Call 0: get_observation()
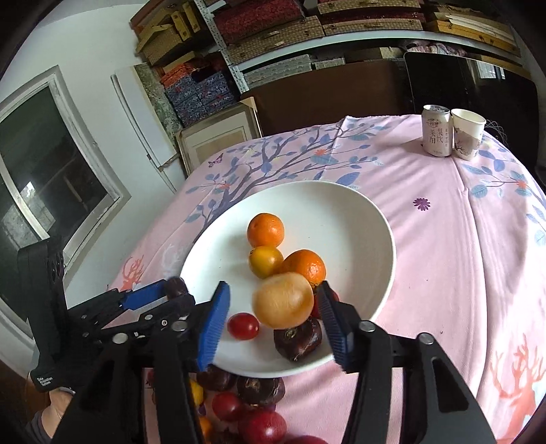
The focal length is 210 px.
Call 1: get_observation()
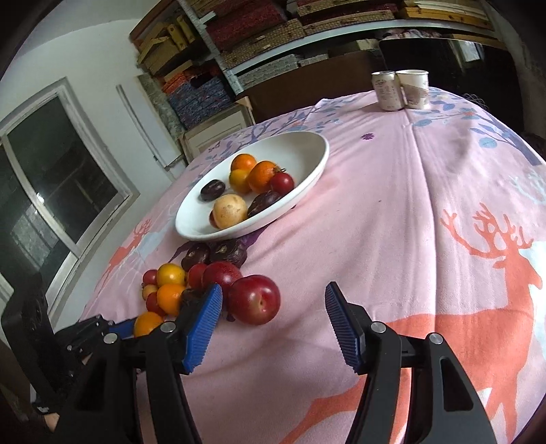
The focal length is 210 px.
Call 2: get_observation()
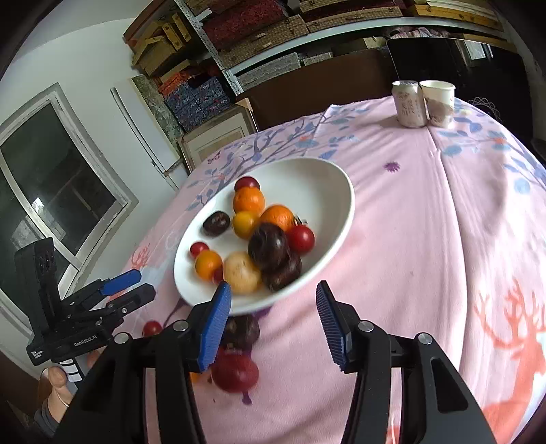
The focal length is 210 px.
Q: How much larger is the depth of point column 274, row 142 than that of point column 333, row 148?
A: 0.149 m
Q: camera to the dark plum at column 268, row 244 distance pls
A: 0.176 m
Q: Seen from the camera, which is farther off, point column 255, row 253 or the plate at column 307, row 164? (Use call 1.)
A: the plate at column 307, row 164
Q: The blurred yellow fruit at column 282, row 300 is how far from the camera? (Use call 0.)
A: 0.120 m
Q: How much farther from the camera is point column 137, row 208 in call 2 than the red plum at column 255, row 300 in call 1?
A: 1.041 m
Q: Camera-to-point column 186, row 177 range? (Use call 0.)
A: 1.511 m
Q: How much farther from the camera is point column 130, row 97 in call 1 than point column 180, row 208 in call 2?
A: 0.528 m
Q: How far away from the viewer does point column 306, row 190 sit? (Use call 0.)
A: 0.292 m
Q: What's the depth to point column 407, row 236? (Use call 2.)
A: 0.182 m
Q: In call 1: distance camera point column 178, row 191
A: 0.510 m
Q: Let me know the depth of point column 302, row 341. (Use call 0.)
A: 0.150 m
